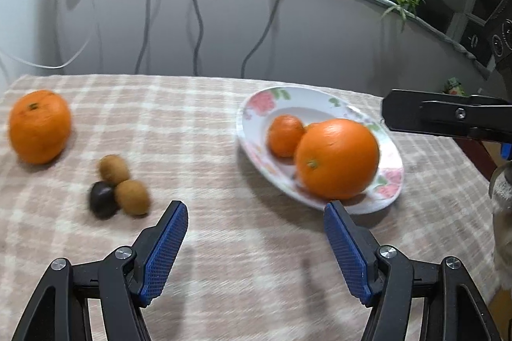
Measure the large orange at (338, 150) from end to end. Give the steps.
True size ~ 6.0 cm
Edges: (325, 198), (348, 119)
Size in pixels = sqrt((348 - 325)**2 + (198 - 119)**2) = 82 px
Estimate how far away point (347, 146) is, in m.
0.15
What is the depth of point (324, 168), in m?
0.16
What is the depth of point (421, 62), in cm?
60.9
